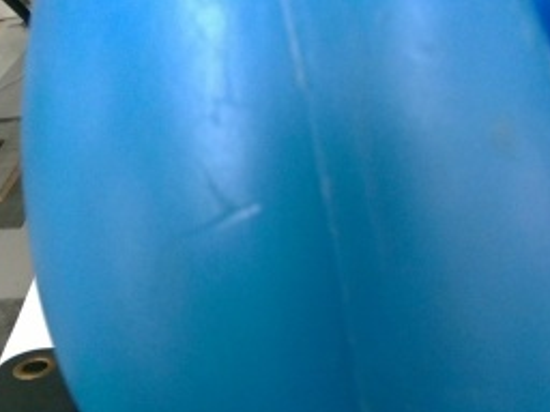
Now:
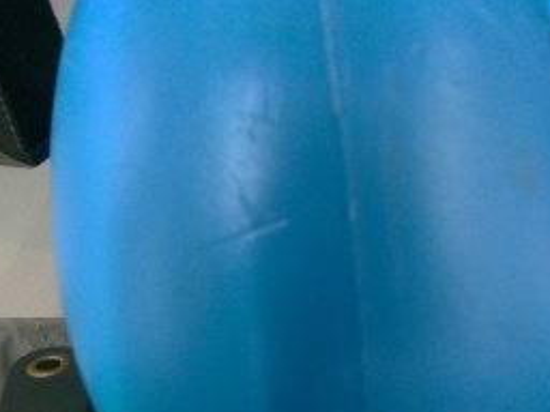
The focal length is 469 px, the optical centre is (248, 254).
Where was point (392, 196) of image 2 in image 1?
moved
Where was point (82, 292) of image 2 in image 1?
moved
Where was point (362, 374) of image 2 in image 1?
moved
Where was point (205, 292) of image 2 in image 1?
moved
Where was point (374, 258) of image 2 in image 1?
moved
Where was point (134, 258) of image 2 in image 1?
moved
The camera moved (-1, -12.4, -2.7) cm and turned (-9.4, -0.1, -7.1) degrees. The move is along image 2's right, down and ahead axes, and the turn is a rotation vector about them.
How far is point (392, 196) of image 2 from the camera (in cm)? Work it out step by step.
Match in image 1: it moved, so can't triangulate
Depth by eye ≈ 4.9 cm
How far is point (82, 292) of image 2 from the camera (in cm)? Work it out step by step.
Match in image 1: it moved, so can't triangulate
Depth by eye ≈ 6.0 cm
